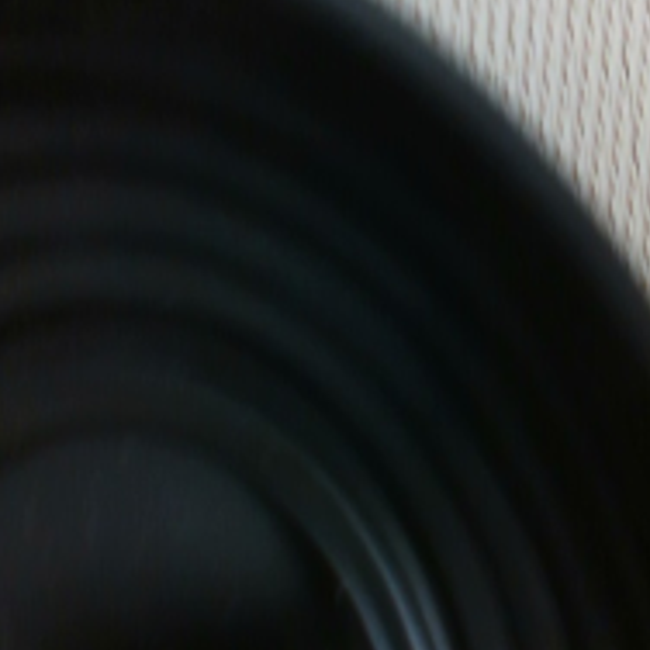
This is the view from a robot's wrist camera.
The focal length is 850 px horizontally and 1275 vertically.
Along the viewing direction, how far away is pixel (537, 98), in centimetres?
11.4 centimetres.
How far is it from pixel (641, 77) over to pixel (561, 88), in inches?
0.4 inches.
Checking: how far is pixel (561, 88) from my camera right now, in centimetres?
11.3 centimetres.
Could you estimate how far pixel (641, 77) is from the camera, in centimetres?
11.3 centimetres.
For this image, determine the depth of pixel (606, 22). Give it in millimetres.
113 millimetres.
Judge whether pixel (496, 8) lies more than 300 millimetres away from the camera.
Nope.
